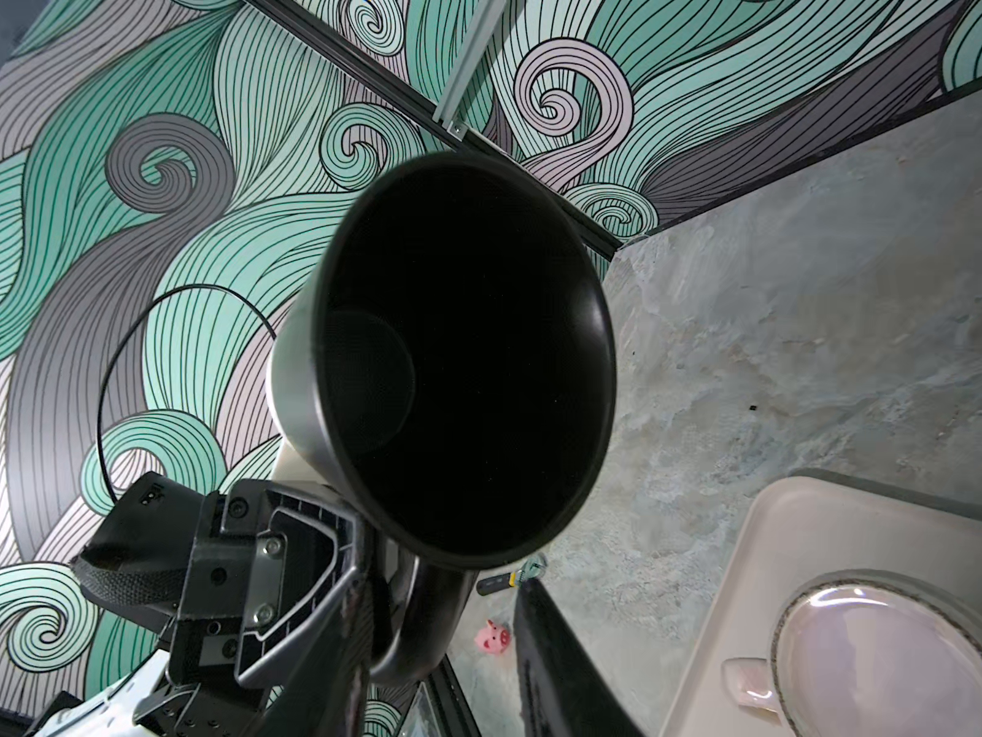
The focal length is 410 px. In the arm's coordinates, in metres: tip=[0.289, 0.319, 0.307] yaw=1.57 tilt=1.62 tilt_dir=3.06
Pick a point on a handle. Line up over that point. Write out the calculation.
Handle: pixel (422, 627)
Spot straight below the gripper: (437, 601)
Offset right in the image ≈ -0.011 m
Offset up in the image ≈ 0.002 m
Image right, in the arm's axes = (cos(yaw), sin(yaw)) = (cos(1.57), sin(1.57)) = (0.001, 1.000)
Image up, in the arm's axes = (-sin(yaw), cos(yaw)) = (-1.000, 0.001)
Move = offset right × image right + offset up × image up = -0.011 × (0.001, 1.000) + 0.002 × (-1.000, 0.001) = (-0.002, -0.011) m
Target = tip + move = (0.289, 0.319) + (-0.002, -0.011) = (0.287, 0.308) m
Length of the move = √((-0.002)² + (-0.011)²) = 0.011 m
Already lined up (within 0.02 m)? 0.011 < 0.02, so yes
